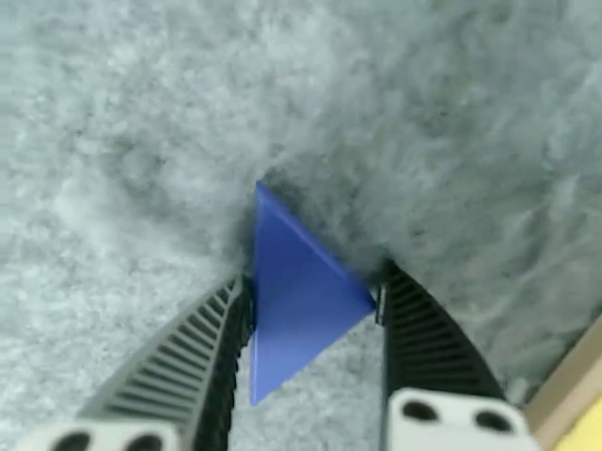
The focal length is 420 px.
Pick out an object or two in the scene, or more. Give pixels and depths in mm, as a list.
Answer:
- dark blue triangle (293, 301): 117 mm
- grey carpet (142, 141): 102 mm

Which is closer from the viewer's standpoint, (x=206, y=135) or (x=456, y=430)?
(x=456, y=430)

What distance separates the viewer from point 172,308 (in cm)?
12.2

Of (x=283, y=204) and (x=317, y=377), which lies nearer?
(x=283, y=204)

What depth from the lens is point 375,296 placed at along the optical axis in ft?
0.406

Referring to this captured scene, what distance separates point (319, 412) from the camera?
5.57 inches

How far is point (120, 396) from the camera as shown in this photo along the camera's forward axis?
80 millimetres

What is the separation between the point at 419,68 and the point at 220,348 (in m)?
0.079

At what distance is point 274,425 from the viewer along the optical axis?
0.470ft

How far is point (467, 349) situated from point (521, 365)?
6.1 centimetres

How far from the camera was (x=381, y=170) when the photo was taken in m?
0.108

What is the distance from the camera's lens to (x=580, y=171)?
112 mm

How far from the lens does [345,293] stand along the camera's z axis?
117 millimetres

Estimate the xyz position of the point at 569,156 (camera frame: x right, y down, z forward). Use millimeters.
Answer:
(70, -18, 111)

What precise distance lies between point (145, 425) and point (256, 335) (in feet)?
0.170

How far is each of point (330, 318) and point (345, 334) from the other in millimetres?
13

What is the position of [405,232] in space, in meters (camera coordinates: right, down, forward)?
(0.029, 0.001, 0.116)

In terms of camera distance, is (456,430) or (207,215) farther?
(207,215)
